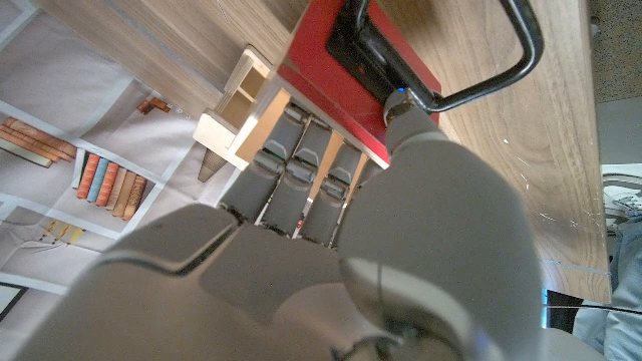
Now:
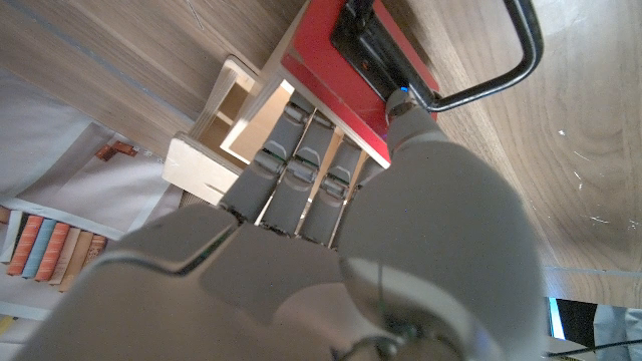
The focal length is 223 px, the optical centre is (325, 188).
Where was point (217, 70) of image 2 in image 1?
[238, 55]
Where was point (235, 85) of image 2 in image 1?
[252, 69]
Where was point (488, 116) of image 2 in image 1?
[448, 120]
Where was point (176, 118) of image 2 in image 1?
[203, 85]
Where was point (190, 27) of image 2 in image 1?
[218, 19]
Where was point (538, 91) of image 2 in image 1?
[483, 107]
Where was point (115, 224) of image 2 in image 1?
[153, 168]
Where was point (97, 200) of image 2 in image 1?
[139, 147]
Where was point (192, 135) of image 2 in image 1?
[216, 111]
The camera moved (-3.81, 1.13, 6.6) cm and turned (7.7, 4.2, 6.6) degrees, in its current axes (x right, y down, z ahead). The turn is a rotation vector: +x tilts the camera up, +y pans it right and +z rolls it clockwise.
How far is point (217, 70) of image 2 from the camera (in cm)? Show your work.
Match in image 1: (238, 55)
Lens distortion: small, but non-square pixels can throw off triangulation
Depth ≈ 26.6 cm
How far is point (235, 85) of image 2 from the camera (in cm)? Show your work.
Match in image 1: (252, 69)
Lens distortion: small, but non-square pixels can throw off triangulation
Depth ≈ 25.9 cm
